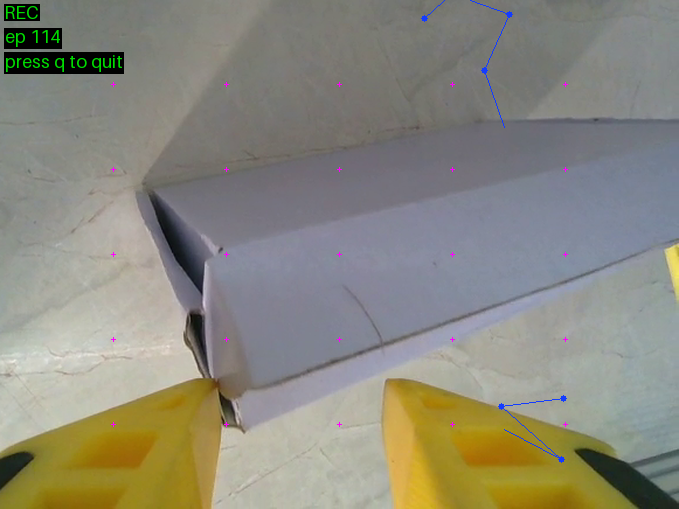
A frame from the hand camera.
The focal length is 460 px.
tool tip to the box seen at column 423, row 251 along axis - 22 mm
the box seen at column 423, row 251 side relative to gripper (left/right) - right
